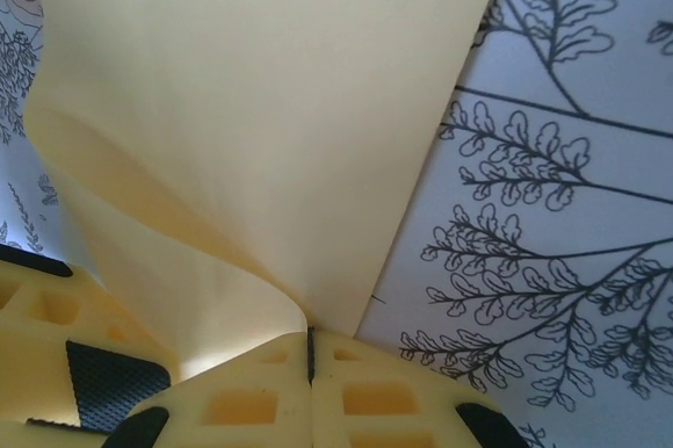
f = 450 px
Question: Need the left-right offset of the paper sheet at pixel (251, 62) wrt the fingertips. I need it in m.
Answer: 0.010 m left.

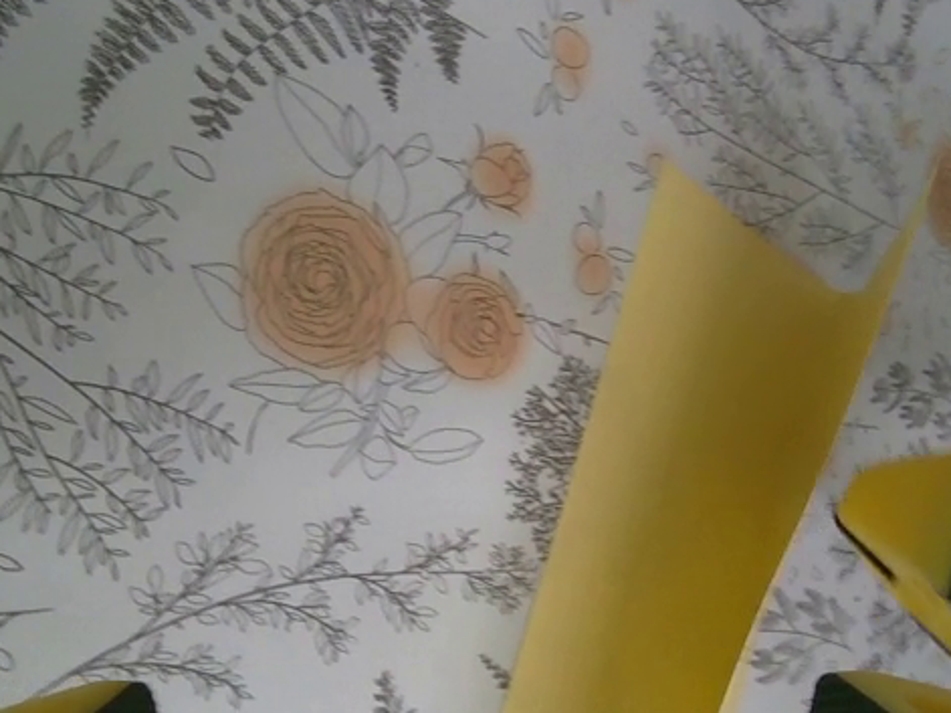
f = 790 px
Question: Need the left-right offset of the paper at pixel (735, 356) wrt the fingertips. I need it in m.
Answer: 0.085 m right.

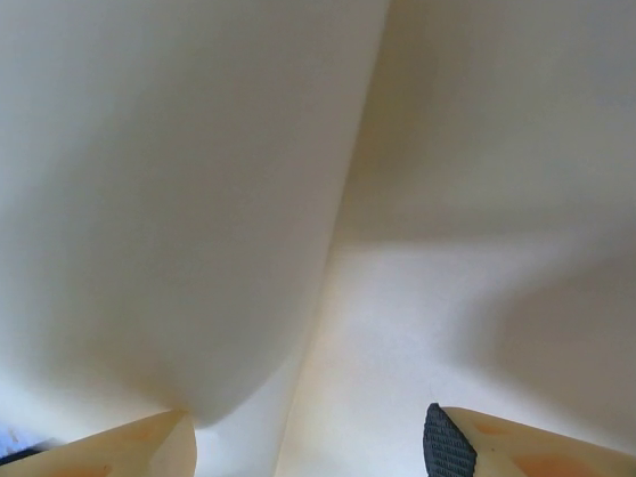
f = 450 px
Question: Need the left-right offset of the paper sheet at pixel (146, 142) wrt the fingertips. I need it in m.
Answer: 0.039 m left.

